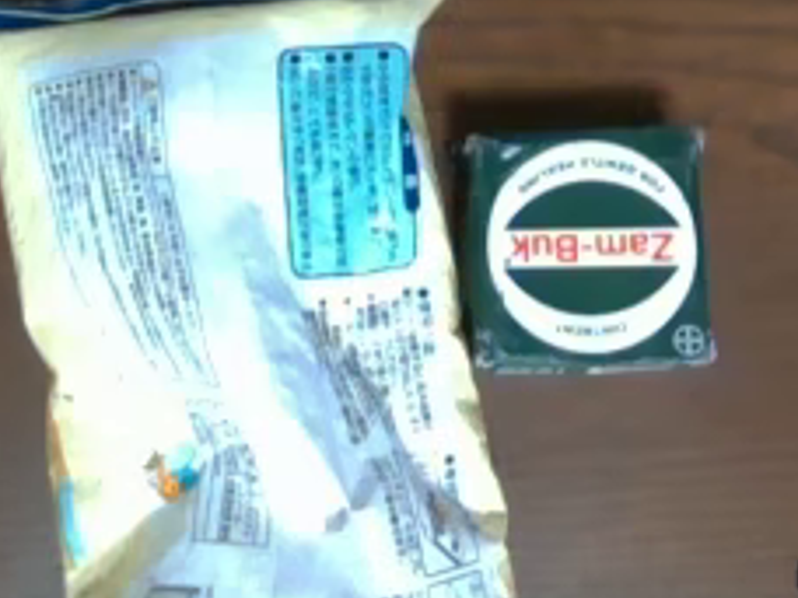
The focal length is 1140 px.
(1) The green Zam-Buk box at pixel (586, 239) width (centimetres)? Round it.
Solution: 6 centimeters
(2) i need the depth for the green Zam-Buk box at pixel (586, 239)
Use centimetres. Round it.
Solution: 30 centimeters
